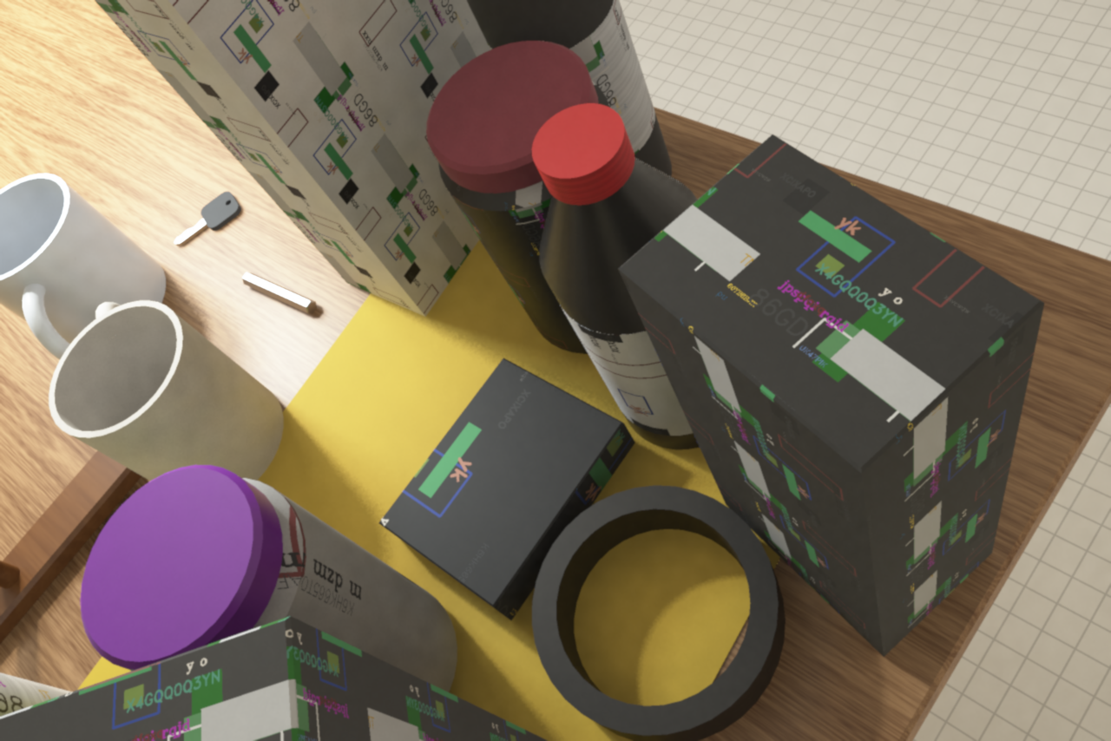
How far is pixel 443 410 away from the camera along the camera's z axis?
0.47m

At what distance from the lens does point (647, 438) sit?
1.375 feet

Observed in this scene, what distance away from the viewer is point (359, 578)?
33.1cm

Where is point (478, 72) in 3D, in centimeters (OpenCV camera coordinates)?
(-3.0, -11.7, 37.1)

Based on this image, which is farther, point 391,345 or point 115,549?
point 391,345

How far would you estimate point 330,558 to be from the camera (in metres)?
0.32

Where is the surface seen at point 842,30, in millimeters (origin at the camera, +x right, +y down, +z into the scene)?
(523, -619, 1723)

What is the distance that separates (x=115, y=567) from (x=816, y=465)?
21.4 cm

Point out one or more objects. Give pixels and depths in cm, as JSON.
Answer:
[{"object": "mug", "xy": [183, 410], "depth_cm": 42.9}, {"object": "box", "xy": [508, 484], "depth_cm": 41.0}]

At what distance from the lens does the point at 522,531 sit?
1.302 ft

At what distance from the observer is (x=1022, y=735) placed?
1.11 metres

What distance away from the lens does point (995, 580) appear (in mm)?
351

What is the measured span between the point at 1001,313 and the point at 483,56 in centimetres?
23.5

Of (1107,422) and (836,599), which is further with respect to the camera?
(1107,422)

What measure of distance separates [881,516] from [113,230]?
47.4 cm

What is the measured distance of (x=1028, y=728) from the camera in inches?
43.64

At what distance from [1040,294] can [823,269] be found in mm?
218

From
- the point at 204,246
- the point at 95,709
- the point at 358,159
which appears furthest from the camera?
the point at 204,246
